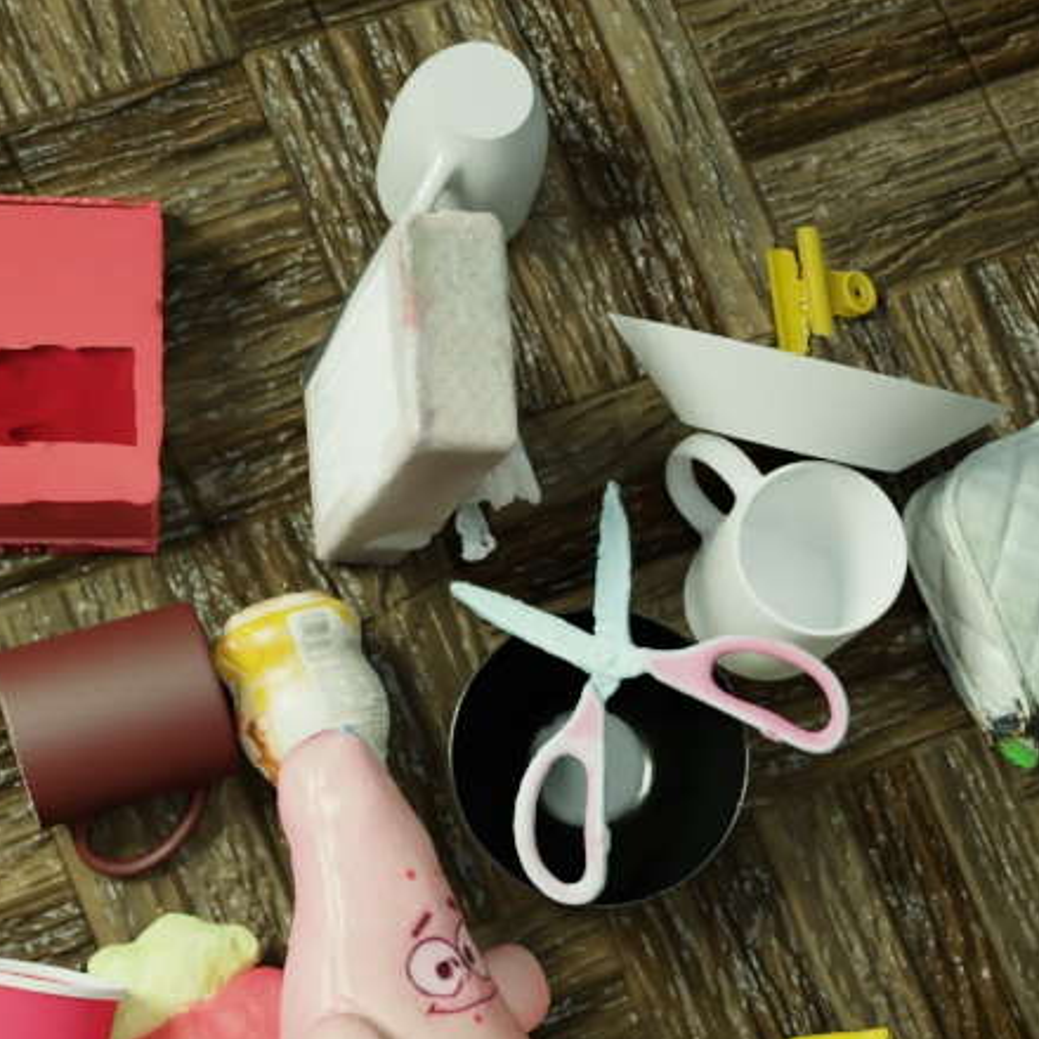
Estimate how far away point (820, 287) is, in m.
0.964
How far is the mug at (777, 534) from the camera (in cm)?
92.6
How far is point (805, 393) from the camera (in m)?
0.890
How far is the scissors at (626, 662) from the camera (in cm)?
87.3
